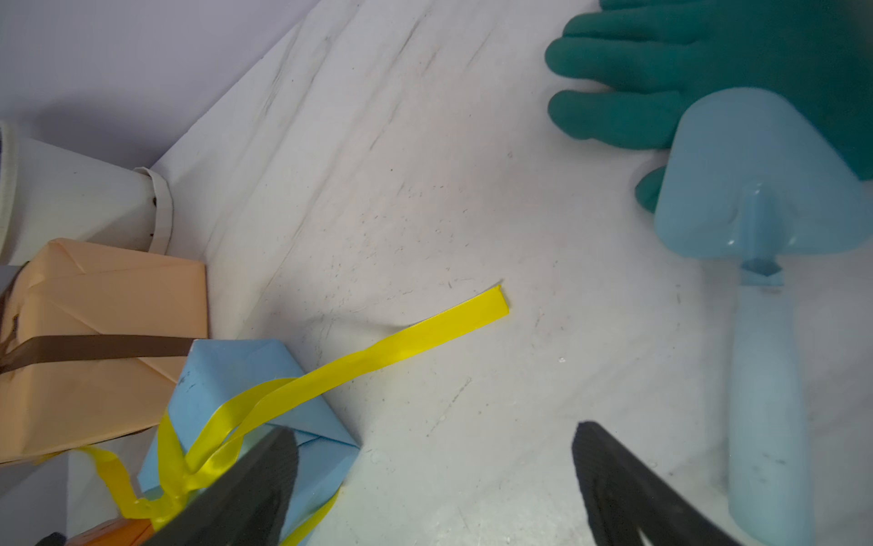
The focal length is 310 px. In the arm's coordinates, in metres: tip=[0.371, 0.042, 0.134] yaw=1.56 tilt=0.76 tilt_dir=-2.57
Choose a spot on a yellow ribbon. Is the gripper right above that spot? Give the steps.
Yellow ribbon: pixel (189, 471)
Where the gripper would land: (518, 376)
Offset right in the image ≈ -0.208 m
Offset up in the image ≈ -0.065 m
Image right, in the arm's axes = (cos(yaw), sin(yaw)) = (cos(1.56), sin(1.56)) = (0.011, 1.000)
Image up, in the arm's axes = (-sin(yaw), cos(yaw)) = (-1.000, 0.011)
Move = offset right * image right + offset up * image up = -0.208 * (0.011, 1.000) + (-0.065) * (-1.000, 0.011) = (0.063, -0.209) m
Goal = tip + move = (0.371, 0.042) + (0.063, -0.209) = (0.434, -0.167) m
Length of the move = sqrt(0.063^2 + (-0.209)^2) = 0.218 m
Lined up (within 0.02 m)? 0.218 >= 0.02, so no
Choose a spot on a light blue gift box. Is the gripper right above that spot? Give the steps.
Light blue gift box: pixel (225, 366)
Where the gripper would land: (518, 376)
Offset right in the image ≈ -0.210 m
Offset up in the image ≈ -0.002 m
Image right, in the arm's axes = (cos(yaw), sin(yaw)) = (cos(1.56), sin(1.56)) = (0.011, 1.000)
Image up, in the arm's axes = (-sin(yaw), cos(yaw)) = (-1.000, 0.011)
Move = offset right * image right + offset up * image up = -0.210 * (0.011, 1.000) + (-0.002) * (-1.000, 0.011) = (0.000, -0.210) m
Goal = tip + move = (0.371, 0.042) + (0.000, -0.210) = (0.371, -0.168) m
Length of the move = sqrt(0.000^2 + (-0.210)^2) = 0.210 m
Lined up (within 0.02 m)? 0.210 >= 0.02, so no
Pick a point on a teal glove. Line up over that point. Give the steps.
Teal glove: pixel (668, 52)
Where the gripper would land: (518, 376)
Offset right in the image ≈ 0.090 m
Offset up in the image ≈ 0.168 m
Image right, in the arm's axes = (cos(yaw), sin(yaw)) = (cos(1.56), sin(1.56)) = (0.011, 1.000)
Image up, in the arm's axes = (-sin(yaw), cos(yaw)) = (-1.000, 0.011)
Move = offset right * image right + offset up * image up = 0.090 * (0.011, 1.000) + 0.168 * (-1.000, 0.011) = (-0.167, 0.092) m
Goal = tip + move = (0.371, 0.042) + (-0.167, 0.092) = (0.204, 0.134) m
Length of the move = sqrt((-0.167)^2 + 0.092^2) = 0.191 m
Lined up before moving (within 0.02 m)? 0.191 >= 0.02, so no
